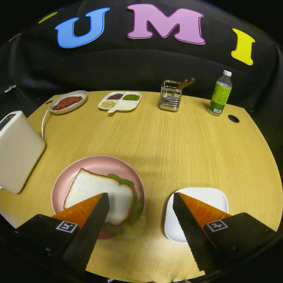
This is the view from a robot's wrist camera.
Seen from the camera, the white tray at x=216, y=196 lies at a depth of 8.4 inches.
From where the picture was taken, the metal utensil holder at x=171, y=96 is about 16.6 inches away.
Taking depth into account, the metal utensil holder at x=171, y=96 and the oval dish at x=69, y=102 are 18.3 inches apart.
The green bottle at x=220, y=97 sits 15.2 inches from the camera.
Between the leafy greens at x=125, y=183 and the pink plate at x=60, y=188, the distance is 6.0 inches.
